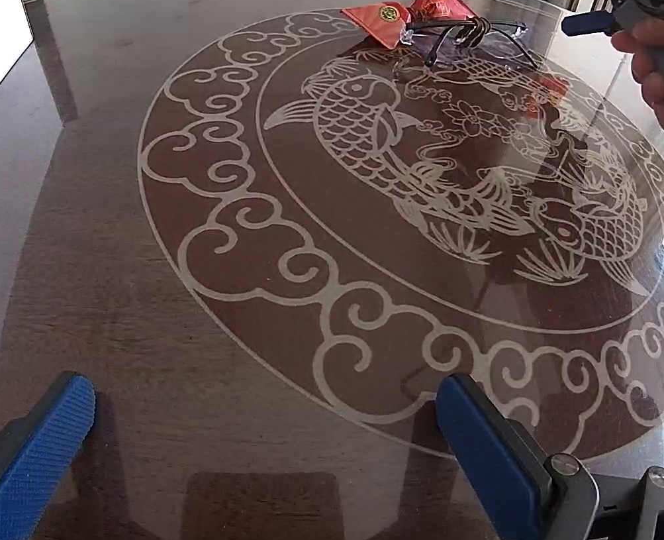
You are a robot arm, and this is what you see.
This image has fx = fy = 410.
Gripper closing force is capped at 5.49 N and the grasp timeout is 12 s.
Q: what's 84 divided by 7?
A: 12
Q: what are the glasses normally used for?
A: helping someone see clearly
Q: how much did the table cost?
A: can't tell the price from a photo
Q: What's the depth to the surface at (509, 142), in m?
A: approximately 0.205 metres
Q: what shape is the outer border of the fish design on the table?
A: round, like a circle
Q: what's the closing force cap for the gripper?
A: The closing force is capped at 5.49 N.
